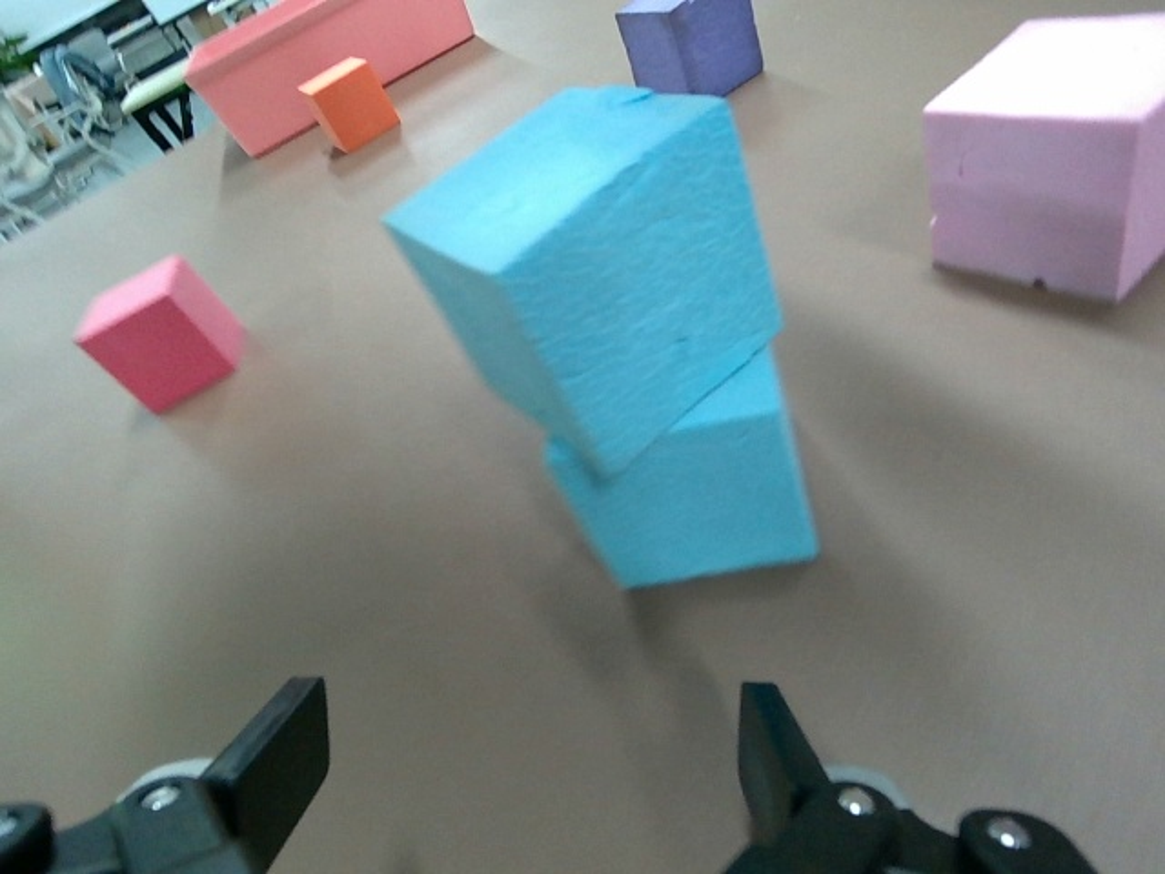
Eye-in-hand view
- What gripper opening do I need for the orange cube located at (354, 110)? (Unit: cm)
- 6.9 centimetres.
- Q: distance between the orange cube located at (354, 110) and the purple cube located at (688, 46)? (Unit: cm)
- 38.5 centimetres.
